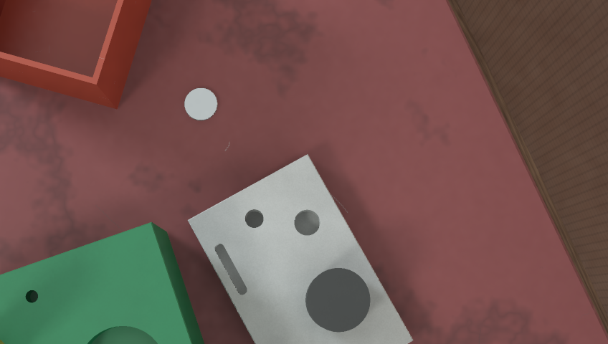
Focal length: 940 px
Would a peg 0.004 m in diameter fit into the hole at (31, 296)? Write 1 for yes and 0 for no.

1

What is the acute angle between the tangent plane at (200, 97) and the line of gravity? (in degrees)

90

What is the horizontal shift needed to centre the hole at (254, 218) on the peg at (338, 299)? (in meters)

0.065

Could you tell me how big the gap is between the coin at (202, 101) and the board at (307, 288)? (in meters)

0.049

